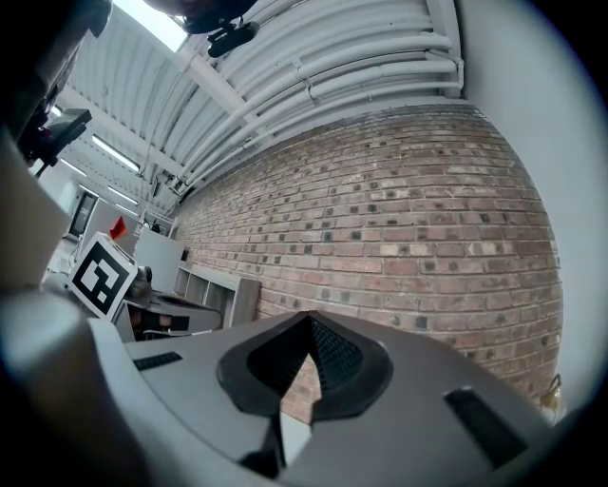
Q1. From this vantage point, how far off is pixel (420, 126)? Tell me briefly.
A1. Around 56 centimetres.

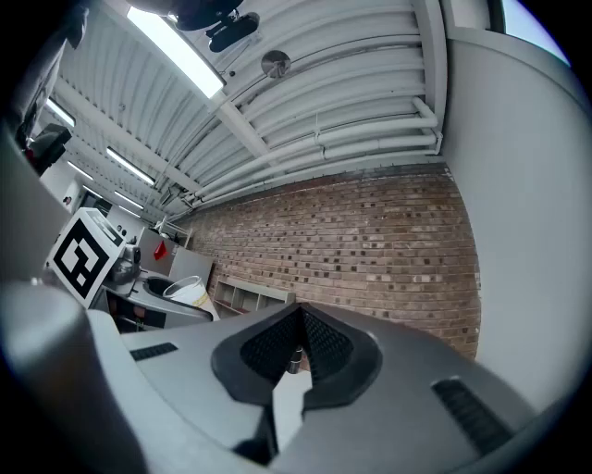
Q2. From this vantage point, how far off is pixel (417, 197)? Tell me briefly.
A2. Around 93 centimetres.

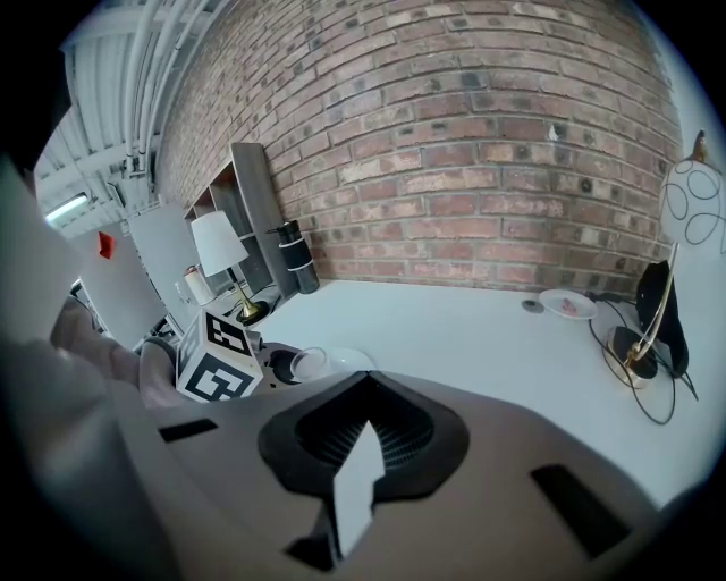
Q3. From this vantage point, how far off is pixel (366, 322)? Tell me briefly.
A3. Around 42 centimetres.

